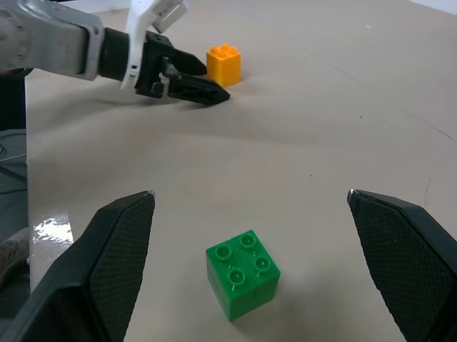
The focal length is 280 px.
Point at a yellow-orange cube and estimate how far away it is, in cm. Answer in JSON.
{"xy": [223, 58], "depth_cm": 33.0}
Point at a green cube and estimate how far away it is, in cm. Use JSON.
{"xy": [243, 273], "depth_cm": 14.7}
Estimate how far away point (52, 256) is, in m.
0.191
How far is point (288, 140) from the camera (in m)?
0.278
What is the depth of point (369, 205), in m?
0.088
